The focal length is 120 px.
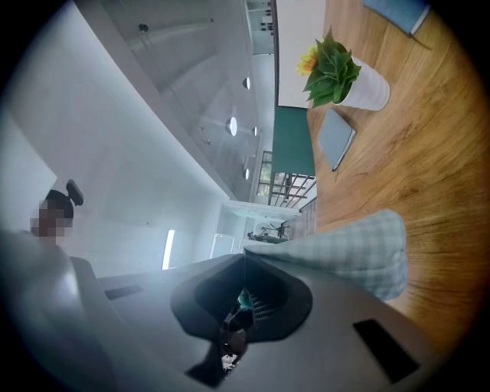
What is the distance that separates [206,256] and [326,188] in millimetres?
3457

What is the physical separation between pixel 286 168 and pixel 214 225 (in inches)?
106.85

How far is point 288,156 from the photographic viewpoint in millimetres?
1002

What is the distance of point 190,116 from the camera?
2.52 m

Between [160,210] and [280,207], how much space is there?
299.0 cm

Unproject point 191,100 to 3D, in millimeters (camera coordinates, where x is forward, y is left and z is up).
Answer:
(2385, 1467, 2603)

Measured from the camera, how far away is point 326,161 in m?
0.39

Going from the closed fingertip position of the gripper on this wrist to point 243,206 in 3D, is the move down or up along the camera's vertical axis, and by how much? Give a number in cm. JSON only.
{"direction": "down", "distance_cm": 19.9}

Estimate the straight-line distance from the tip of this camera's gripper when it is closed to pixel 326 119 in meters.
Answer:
0.54

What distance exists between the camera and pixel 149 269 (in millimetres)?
1959

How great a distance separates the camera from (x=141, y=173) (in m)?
1.91

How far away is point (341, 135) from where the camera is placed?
26.7 cm

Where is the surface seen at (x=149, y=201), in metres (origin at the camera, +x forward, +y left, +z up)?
(2.131, 2.151, -0.081)

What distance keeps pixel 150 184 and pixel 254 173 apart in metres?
4.34

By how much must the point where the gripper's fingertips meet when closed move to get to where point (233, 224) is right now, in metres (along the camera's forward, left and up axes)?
(3.792, 0.434, -0.862)

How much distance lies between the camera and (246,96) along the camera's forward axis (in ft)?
13.44

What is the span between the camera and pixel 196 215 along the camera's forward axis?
3.43m

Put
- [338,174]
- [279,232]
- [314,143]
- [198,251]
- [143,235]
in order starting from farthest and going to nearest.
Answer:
[279,232] → [198,251] → [143,235] → [314,143] → [338,174]

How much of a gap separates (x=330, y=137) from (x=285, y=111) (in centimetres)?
50.3

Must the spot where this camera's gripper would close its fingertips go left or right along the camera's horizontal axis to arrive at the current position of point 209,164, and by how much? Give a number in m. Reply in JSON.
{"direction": "left", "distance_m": 0.697}

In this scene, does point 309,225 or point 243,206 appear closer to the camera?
point 309,225

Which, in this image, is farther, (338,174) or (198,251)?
(198,251)

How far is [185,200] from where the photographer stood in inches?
119.70

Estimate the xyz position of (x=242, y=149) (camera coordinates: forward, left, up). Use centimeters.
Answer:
(507.3, 20.4, 221.9)

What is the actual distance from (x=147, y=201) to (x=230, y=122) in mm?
2714

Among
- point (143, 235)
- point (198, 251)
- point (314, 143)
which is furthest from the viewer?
point (198, 251)

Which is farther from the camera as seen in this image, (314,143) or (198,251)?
(198,251)
